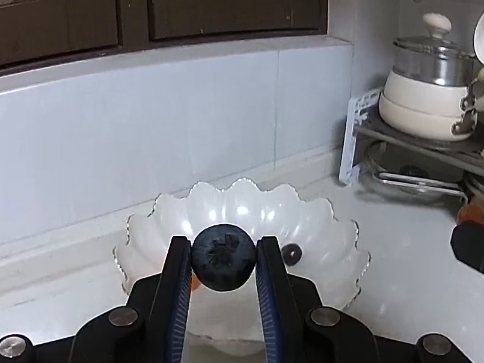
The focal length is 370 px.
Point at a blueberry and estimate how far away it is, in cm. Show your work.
Position in the image: (222, 250)
Endpoints: (223, 224), (223, 291)
Span in pixels = 291 - 224 = 67 px
Real span ~ 2.2 cm
Depth = focal length * real span / span in pixels = 370 * 2.2 / 67 = 12.1 cm
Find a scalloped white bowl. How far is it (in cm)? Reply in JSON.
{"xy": [225, 321], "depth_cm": 37.4}
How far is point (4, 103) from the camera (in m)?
0.352
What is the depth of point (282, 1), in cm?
59.8
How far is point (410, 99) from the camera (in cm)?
51.1
